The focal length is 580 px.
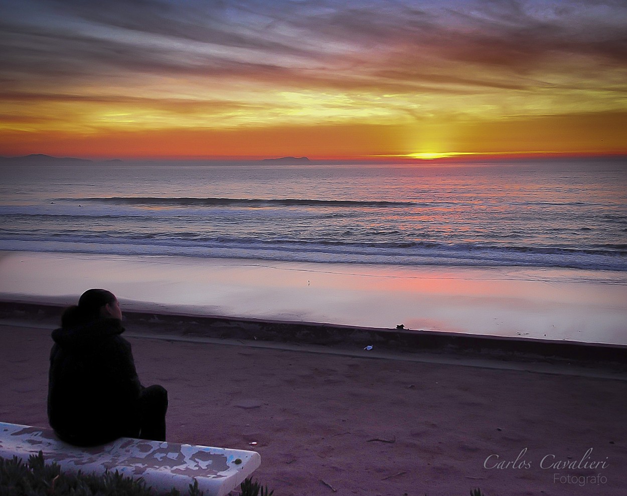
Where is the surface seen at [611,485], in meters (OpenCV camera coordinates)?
(1.92, 1.53, 3.72)

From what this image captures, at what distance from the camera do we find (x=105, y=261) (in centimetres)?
1542

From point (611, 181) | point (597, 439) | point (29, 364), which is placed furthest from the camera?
point (611, 181)

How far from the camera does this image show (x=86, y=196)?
53.8m

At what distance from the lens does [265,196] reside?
174 feet

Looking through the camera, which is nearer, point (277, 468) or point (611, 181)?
point (277, 468)

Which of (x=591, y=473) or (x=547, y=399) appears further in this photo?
(x=547, y=399)

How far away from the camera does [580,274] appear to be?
1377 cm

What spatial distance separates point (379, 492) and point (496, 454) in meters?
1.06

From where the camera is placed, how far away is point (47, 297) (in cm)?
1047

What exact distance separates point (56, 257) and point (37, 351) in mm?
10342

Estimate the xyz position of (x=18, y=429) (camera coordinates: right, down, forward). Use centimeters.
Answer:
(-175, 108, 344)

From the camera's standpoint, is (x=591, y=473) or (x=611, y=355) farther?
(x=611, y=355)

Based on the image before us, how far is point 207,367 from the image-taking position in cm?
619

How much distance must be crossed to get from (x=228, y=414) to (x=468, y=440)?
1.98 metres

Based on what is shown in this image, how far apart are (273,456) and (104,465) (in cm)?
150

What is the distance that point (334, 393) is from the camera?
5465 mm

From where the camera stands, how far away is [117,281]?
12.3 meters

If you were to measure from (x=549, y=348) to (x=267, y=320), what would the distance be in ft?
10.8

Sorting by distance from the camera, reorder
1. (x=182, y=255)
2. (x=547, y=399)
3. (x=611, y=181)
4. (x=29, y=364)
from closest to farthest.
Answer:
(x=547, y=399), (x=29, y=364), (x=182, y=255), (x=611, y=181)

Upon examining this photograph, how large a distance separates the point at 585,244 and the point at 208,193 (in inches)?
1702

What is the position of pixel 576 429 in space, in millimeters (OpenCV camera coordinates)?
(2122, 1463, 4664)

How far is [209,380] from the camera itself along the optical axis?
5832 mm
